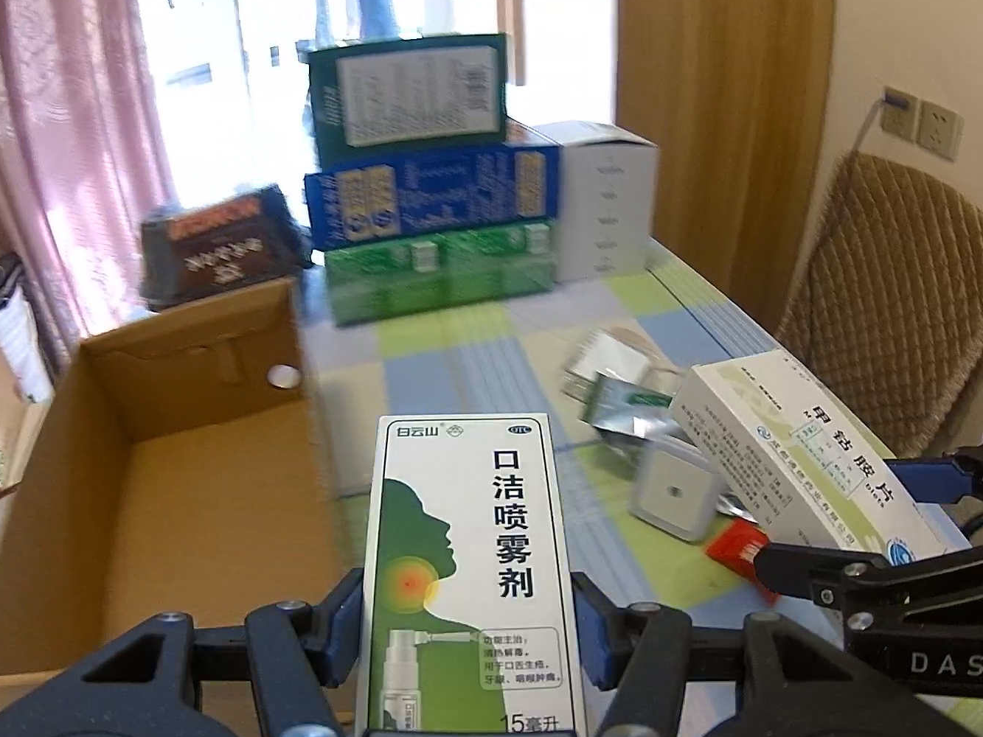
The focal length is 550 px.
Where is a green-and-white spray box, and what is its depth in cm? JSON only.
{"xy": [470, 560], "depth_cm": 13.3}
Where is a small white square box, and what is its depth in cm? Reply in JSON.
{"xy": [674, 494], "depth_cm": 37.3}
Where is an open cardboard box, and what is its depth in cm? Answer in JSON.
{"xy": [136, 494], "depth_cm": 42.6}
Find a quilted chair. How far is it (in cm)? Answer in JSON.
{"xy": [901, 325], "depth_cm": 70.1}
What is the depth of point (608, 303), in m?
0.628
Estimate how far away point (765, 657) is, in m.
0.075
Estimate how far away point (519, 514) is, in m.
0.140
